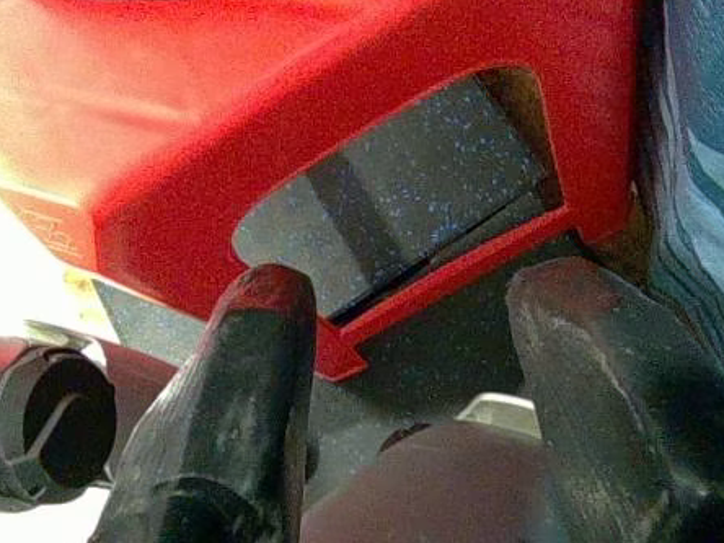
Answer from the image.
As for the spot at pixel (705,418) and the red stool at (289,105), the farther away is the red stool at (289,105).
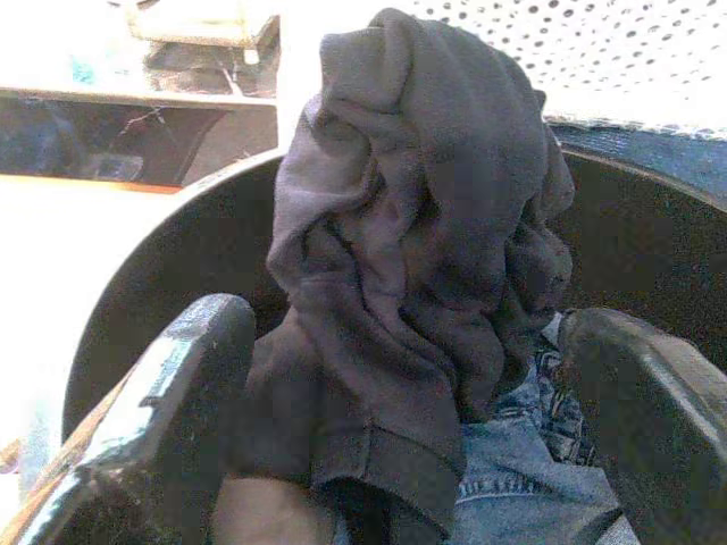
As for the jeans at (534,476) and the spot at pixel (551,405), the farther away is the spot at pixel (551,405).
